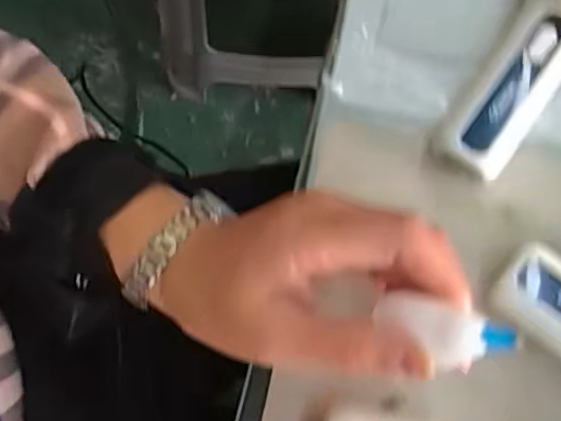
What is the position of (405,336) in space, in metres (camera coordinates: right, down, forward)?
(0.048, 0.048, 0.242)

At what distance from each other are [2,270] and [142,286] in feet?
0.312

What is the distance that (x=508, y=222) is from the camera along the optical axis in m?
0.335

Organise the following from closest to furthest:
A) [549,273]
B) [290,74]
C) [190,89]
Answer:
1. [549,273]
2. [290,74]
3. [190,89]

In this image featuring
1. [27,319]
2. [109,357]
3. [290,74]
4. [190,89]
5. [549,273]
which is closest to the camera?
[549,273]

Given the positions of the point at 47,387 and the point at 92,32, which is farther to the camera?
the point at 92,32

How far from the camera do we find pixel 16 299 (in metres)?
0.347

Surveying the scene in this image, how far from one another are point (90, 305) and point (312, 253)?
0.499 feet

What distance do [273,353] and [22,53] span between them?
0.665 feet

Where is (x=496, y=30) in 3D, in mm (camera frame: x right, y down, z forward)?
(124, -103, 355)

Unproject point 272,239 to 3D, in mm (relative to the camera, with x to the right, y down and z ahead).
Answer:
(-3, 12, 264)

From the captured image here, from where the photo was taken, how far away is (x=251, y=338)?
10.62 inches

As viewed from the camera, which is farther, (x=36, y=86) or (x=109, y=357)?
(x=109, y=357)

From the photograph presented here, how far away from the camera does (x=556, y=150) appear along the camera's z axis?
353 millimetres

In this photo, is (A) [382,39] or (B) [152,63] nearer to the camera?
(A) [382,39]

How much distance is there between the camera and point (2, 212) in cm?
33.1

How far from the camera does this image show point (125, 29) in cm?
120.1

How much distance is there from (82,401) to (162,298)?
12.3cm

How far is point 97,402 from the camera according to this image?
0.399m

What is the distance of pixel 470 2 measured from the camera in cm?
36.8

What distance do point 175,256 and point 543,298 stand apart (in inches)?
6.83

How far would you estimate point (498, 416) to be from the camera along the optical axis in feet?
1.054

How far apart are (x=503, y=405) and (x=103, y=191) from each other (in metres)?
0.228
